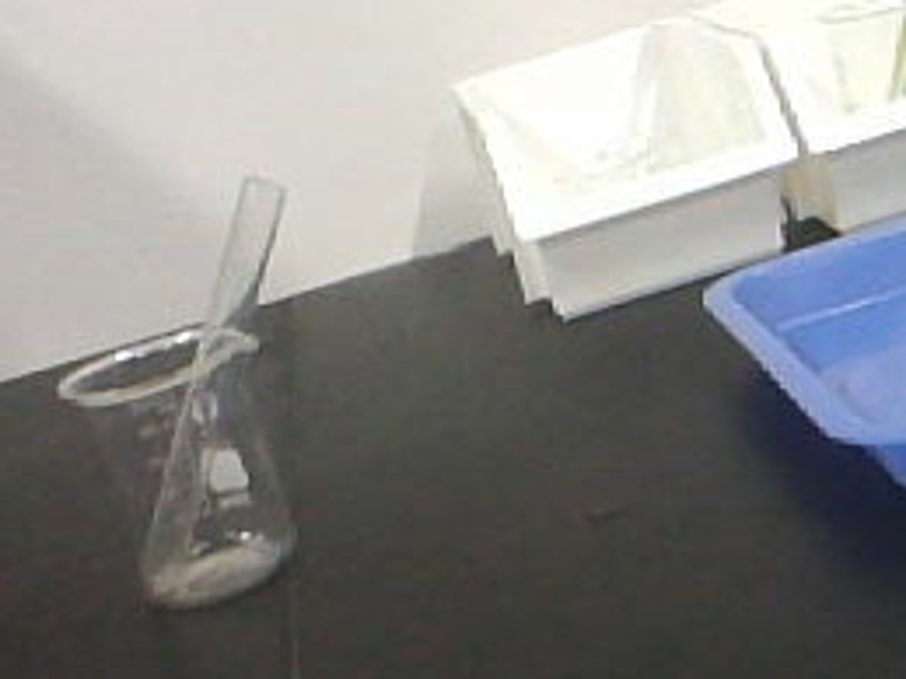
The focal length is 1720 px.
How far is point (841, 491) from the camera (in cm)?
63.9
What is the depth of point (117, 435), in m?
0.702
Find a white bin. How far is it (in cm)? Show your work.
Position in the image: (655, 197)
Opposite edges: (492, 206), (780, 118)
Apparent span = √((780 - 492)² + (206 - 118)²) = 301 px
Real span ≈ 15.8 cm
Distance = focal length × real span / apparent span = 1720 × 15.8 / 301 = 90.3 cm
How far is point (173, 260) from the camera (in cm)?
118.5
